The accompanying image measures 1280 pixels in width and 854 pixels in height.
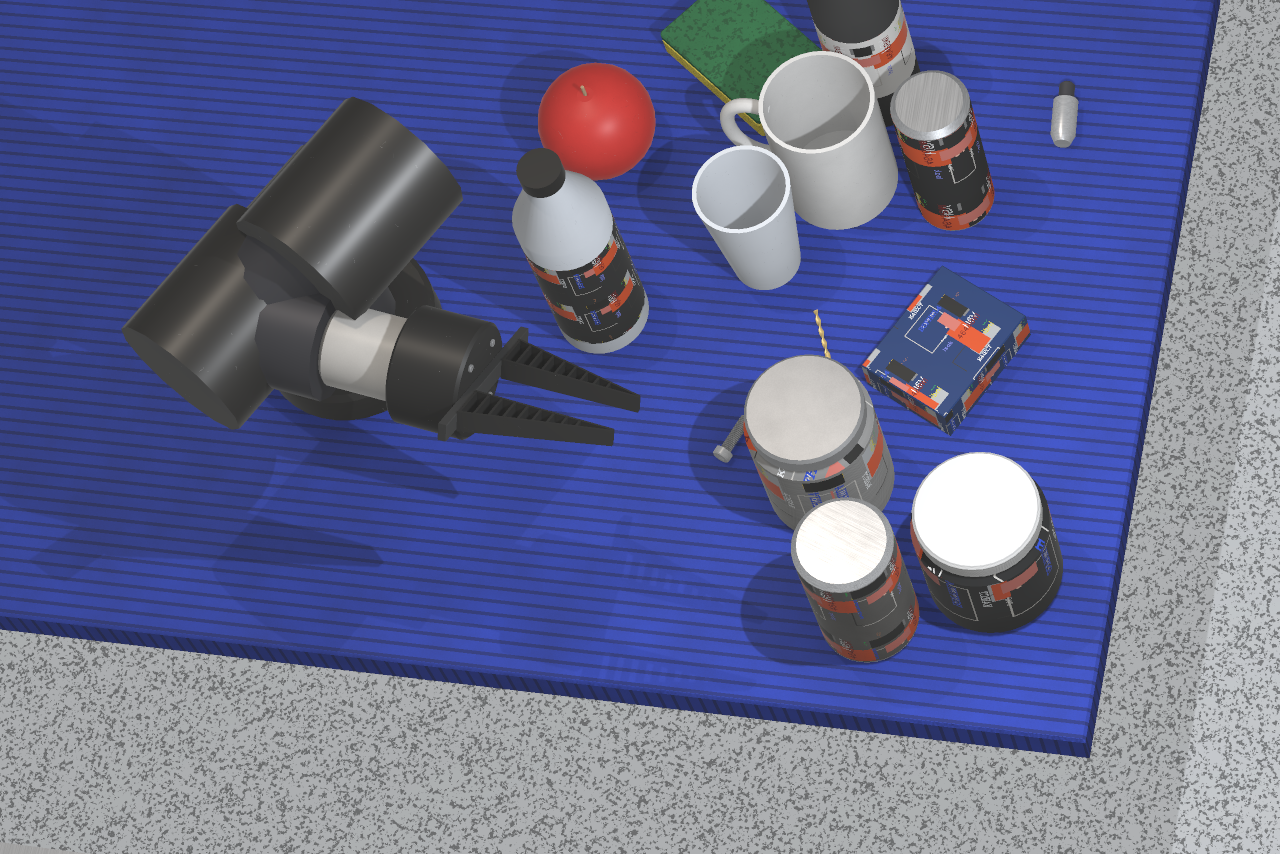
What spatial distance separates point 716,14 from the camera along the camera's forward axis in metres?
3.15

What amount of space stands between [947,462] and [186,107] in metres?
0.68

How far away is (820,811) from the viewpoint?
3700 millimetres

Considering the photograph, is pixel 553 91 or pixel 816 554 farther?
pixel 553 91

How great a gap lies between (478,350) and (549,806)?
1020mm

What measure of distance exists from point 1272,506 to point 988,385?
793 millimetres

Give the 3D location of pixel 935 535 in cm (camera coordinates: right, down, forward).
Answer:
(18.8, 6.9, 285.9)

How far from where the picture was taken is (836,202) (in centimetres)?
305.2

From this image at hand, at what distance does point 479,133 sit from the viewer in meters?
3.18

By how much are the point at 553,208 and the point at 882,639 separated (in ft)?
1.16

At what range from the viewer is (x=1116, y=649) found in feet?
12.17

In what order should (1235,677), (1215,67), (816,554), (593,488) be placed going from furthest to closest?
(1215,67)
(1235,677)
(593,488)
(816,554)

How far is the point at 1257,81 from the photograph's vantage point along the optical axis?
3916 mm

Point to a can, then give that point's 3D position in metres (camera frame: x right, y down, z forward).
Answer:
(855,579), at (0.136, 0.096, 2.834)

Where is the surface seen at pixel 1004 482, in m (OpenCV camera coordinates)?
(0.232, 0.035, 2.866)

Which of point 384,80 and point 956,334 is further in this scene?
point 384,80

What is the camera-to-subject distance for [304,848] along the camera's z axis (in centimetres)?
377.8

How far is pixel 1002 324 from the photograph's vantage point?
3.00 m

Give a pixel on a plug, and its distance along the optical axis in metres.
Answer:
[1064, 115], 3.070 metres
